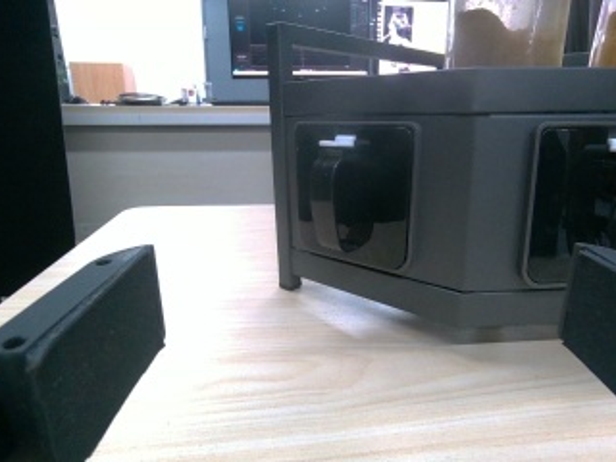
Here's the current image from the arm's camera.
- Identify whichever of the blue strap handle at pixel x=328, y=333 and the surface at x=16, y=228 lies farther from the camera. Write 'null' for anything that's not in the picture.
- null
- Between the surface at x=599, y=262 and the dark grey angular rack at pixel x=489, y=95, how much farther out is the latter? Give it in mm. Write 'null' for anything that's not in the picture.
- 124 millimetres
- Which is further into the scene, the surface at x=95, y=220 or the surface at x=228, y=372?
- the surface at x=95, y=220
